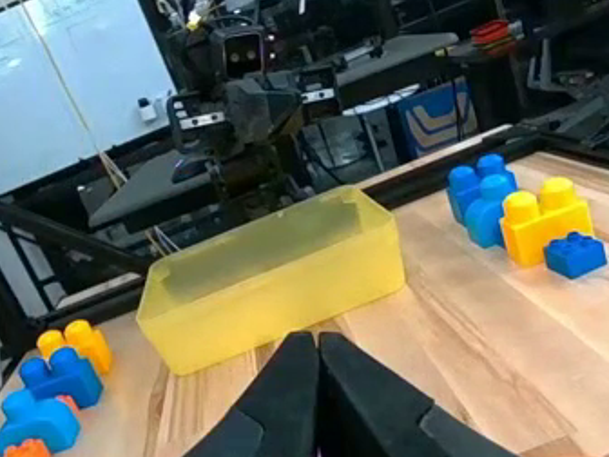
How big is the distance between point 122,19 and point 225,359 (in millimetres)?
2466

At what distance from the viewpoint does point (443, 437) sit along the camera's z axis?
66 mm

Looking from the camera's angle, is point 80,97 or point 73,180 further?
point 73,180

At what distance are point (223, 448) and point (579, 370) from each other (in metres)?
0.362

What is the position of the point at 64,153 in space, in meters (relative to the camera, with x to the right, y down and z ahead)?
(-1.209, -0.378, 2.895)

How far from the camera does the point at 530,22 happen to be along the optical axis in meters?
2.427

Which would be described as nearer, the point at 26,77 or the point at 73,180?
the point at 26,77

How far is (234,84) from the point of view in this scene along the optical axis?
1.828 feet

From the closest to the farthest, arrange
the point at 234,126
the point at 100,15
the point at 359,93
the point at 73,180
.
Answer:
the point at 234,126 → the point at 359,93 → the point at 100,15 → the point at 73,180

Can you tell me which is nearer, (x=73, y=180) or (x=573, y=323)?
(x=573, y=323)

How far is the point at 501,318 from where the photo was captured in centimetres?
45.3

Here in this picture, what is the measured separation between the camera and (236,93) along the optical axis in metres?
0.552

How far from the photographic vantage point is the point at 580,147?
705 millimetres

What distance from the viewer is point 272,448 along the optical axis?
6.3 cm

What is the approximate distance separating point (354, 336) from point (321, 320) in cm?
5.0

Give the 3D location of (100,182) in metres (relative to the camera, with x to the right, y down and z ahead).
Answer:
(-1.049, -0.236, 2.967)

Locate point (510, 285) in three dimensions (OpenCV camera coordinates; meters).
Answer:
(0.168, 0.048, 0.495)

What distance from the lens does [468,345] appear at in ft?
1.427

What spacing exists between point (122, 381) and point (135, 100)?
2402mm

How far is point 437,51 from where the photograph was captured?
109.5 cm

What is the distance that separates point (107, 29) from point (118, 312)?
2.223 metres

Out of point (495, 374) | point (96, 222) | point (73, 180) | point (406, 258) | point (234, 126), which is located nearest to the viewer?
point (495, 374)

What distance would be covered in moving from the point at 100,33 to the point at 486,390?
2.694 metres
